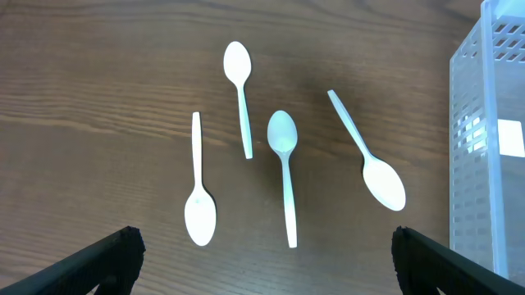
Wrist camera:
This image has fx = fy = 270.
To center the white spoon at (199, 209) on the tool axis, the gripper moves 7.6 centimeters left and 13.3 centimeters down.
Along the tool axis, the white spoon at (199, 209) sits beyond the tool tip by 18.2 centimeters.
